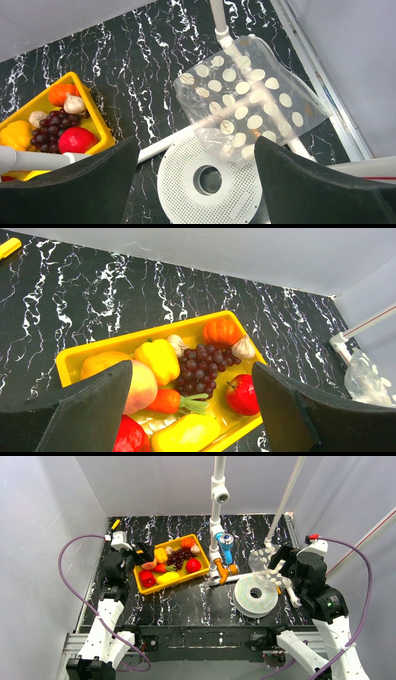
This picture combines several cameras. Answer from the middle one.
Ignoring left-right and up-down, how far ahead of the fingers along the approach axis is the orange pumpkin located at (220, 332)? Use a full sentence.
The gripper's remaining advance to be level with the orange pumpkin located at (220, 332) is 20.8 centimeters.
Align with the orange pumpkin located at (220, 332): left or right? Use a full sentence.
From the hand's current position, the orange pumpkin located at (220, 332) is to the right.
